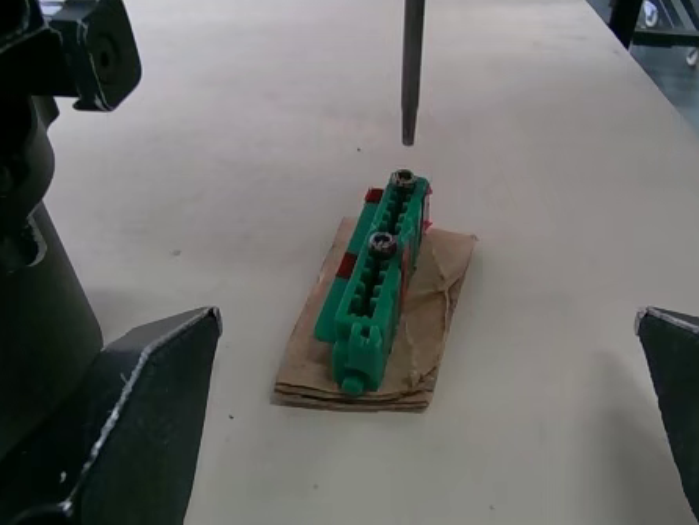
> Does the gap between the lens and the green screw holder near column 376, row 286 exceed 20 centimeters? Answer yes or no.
no
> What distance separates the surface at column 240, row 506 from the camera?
about 9 centimeters
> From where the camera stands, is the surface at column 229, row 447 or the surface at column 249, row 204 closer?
the surface at column 229, row 447
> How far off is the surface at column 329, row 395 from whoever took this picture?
about 10 centimeters
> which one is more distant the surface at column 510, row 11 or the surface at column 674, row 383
the surface at column 510, row 11
